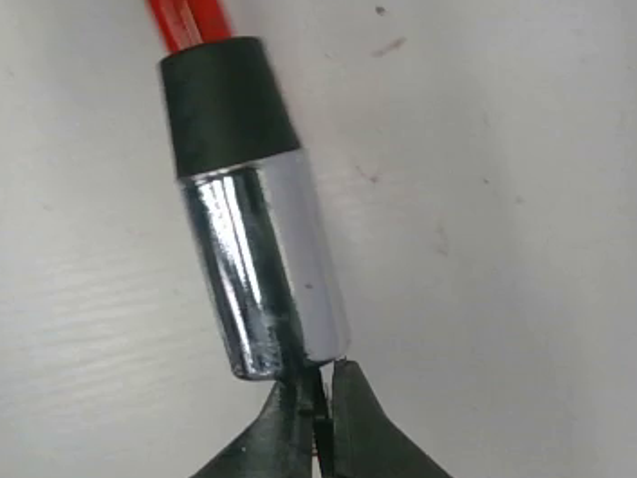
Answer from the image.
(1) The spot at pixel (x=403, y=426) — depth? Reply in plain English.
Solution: The distance between the lens and the spot at pixel (x=403, y=426) is 300 mm.
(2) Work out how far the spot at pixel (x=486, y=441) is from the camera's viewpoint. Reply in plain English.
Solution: The spot at pixel (x=486, y=441) has a depth from the camera of 298 mm.
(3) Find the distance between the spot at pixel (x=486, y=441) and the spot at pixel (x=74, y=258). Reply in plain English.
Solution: The spot at pixel (x=486, y=441) and the spot at pixel (x=74, y=258) sit about 196 mm from each other.
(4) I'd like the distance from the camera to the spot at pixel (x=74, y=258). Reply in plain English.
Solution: The spot at pixel (x=74, y=258) appears at a camera distance of 309 mm.
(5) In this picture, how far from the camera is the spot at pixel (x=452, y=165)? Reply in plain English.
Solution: The spot at pixel (x=452, y=165) lies at roughly 304 mm from the camera.
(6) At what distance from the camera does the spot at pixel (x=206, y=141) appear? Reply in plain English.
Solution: The camera sees the spot at pixel (x=206, y=141) at a depth of 124 mm.
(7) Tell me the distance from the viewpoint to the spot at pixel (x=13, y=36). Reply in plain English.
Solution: The photo places the spot at pixel (x=13, y=36) at a depth of 314 mm.
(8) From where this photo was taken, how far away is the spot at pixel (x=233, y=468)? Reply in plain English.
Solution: From where the picture was taken, the spot at pixel (x=233, y=468) is about 87 mm away.
